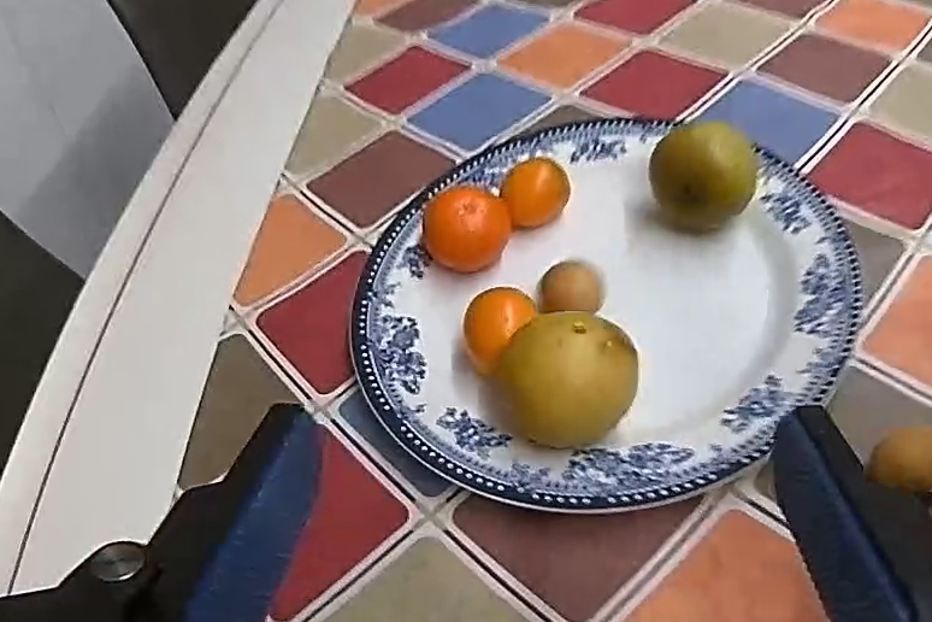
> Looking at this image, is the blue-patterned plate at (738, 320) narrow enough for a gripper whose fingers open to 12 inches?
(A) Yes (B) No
(A)
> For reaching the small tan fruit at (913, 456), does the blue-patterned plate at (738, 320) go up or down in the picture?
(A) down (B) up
(A)
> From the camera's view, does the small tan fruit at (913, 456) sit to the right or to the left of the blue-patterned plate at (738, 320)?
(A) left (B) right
(B)
